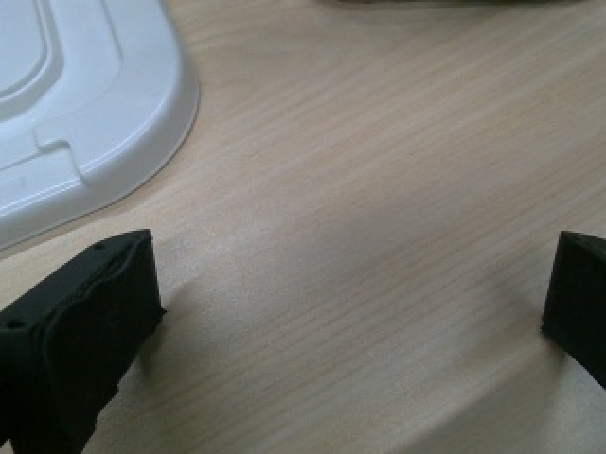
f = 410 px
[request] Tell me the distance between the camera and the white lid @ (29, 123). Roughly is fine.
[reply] It's 5 in away.
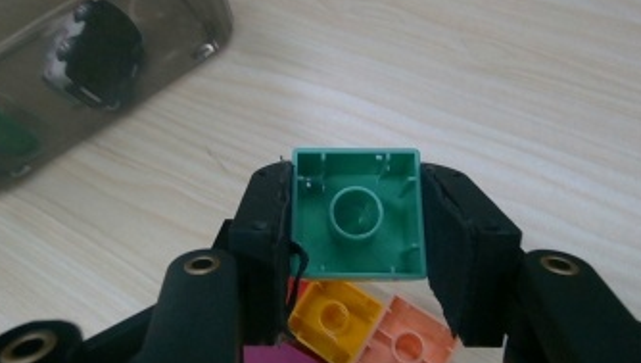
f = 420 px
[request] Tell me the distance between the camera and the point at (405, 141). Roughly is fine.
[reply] It's 9 in away.
